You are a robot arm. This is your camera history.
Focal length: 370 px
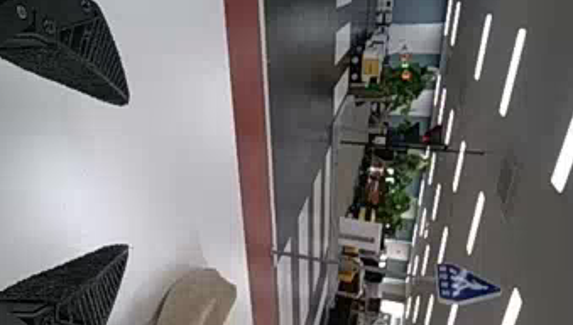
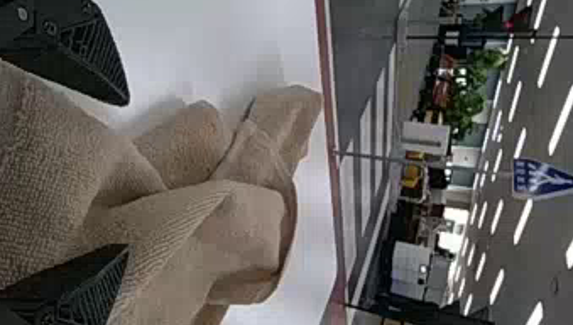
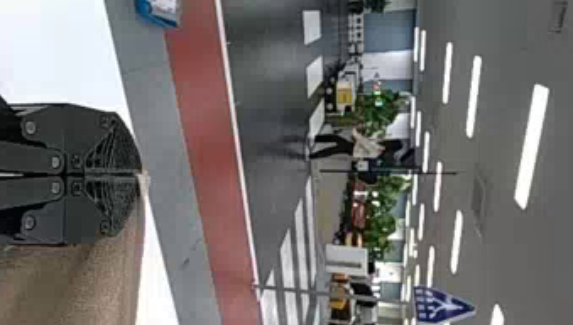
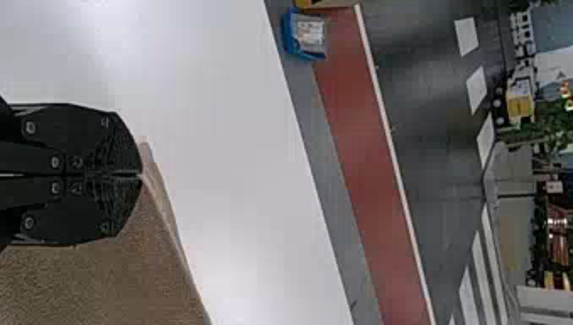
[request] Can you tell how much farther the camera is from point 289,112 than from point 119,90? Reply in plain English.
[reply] My estimate is 0.19 meters.
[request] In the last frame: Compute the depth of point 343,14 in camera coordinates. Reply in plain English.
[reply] The camera is 2.67 meters from point 343,14.
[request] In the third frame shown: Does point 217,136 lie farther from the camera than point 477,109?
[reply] No.
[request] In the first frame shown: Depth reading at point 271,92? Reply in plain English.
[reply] About 3.37 meters from the camera.
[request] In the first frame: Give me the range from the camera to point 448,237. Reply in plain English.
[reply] Depth: 8.93 meters.
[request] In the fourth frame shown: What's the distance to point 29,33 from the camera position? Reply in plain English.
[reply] Approximately 0.26 meters.
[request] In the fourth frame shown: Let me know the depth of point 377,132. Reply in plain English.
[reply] Depth: 2.90 meters.
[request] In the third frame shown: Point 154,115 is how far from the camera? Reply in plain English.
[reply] Roughly 2.07 meters from the viewpoint.
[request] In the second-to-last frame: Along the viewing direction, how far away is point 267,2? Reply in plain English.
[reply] That's 4.37 meters.
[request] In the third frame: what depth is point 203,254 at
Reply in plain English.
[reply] It's roughly 2.63 meters from the lens.
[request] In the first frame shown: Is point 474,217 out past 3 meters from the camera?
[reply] Yes.
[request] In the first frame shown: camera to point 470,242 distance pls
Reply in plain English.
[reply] Maybe 6.88 meters.
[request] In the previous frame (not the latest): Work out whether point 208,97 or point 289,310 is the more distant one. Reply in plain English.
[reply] Point 289,310, by depth.
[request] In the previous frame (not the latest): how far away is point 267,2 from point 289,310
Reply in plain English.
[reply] Approximately 4.16 meters.
